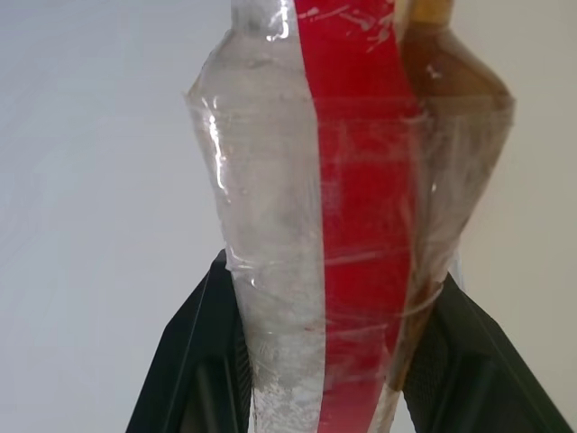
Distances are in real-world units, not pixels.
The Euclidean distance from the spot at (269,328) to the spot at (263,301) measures 0.6 cm.
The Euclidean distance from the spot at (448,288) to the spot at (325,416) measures 3.7 cm.
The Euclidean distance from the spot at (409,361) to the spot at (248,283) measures 3.6 cm.
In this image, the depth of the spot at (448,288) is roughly 7.0 cm.
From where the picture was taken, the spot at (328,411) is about 7.3 cm away.
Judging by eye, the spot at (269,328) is 6.8 cm from the camera.
